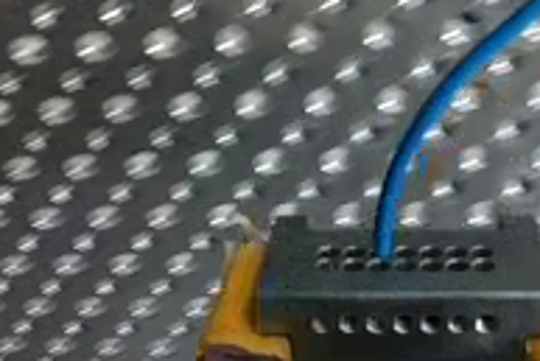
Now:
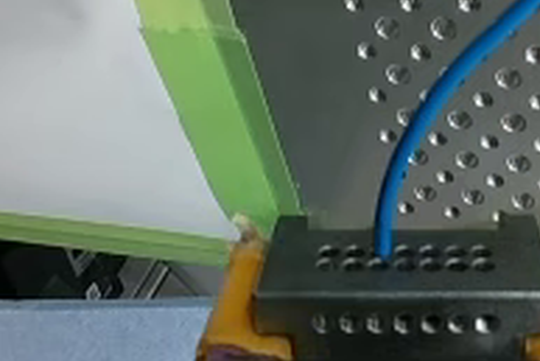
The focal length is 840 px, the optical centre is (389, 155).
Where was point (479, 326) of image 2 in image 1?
moved
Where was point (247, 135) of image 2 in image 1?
out of view
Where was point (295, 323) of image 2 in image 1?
on the gripper
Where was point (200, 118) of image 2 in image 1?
out of view
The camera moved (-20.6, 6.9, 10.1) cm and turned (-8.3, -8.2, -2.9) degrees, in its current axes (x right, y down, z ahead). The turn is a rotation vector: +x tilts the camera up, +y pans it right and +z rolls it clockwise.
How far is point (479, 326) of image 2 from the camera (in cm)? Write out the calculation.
Match in image 1: it moved, so can't triangulate
Depth by eye ≈ 11.1 cm
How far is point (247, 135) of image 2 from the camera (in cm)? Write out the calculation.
Match in image 1: out of view, so can't triangulate
Depth by eye ≈ 34.9 cm
